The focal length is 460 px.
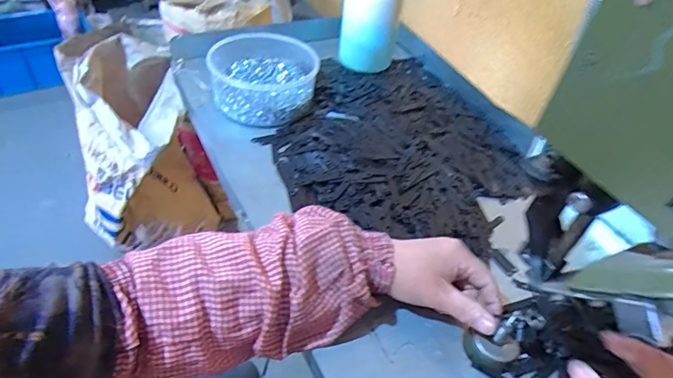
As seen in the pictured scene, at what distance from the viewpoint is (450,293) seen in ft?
1.303

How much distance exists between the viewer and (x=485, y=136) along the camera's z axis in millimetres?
642

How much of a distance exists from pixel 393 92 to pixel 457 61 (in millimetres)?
1229

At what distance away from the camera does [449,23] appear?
5.914ft

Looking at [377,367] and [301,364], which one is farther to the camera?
[301,364]

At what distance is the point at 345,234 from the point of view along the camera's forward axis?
0.406 m

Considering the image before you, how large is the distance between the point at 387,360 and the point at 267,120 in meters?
0.357

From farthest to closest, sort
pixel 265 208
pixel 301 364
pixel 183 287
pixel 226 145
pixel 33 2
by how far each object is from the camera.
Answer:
pixel 33 2 > pixel 301 364 > pixel 226 145 > pixel 265 208 > pixel 183 287

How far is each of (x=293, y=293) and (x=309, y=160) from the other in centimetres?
23.5

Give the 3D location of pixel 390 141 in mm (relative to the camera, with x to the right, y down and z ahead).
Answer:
(70, -62, 593)

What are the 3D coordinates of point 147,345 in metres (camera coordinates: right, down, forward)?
(-0.145, 0.120, 0.349)

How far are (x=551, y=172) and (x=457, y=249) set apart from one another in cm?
14.5

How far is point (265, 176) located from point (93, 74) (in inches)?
29.68

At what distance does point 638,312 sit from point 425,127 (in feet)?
1.420

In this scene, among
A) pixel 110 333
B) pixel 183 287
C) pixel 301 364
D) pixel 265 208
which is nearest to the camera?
pixel 110 333

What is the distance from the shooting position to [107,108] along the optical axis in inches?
41.25

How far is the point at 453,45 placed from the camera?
1801 millimetres

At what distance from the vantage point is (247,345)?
387 millimetres

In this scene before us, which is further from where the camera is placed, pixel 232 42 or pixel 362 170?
pixel 232 42

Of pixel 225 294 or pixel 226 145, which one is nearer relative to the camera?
pixel 225 294

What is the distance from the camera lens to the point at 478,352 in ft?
1.346

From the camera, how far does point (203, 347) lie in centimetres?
36.5

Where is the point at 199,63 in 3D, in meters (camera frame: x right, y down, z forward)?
(-0.220, -0.202, 0.732)
